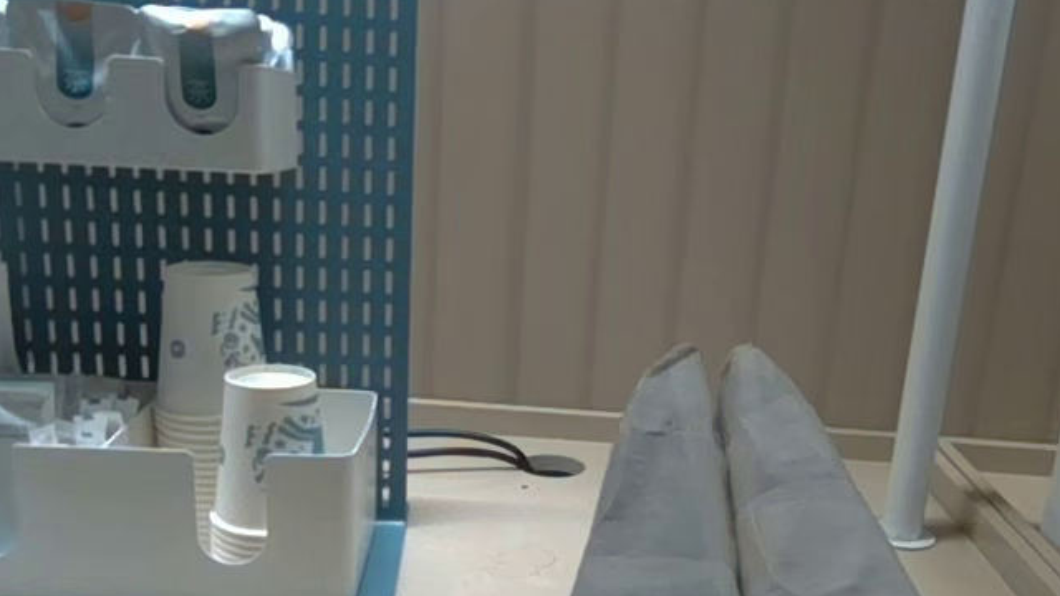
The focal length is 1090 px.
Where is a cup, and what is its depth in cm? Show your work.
Pixel: (269, 391)
Edge pixels: (221, 444), (320, 452)
Size in the image = √((320 − 221)² + (452 − 444)²) = 99 px
True size ≈ 5.5 cm
Distance from the camera = focal length × true size ÷ size in the image = 1090 × 5.5 ÷ 99 = 60.6 cm
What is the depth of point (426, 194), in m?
0.964
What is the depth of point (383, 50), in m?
0.694
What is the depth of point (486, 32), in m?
0.920
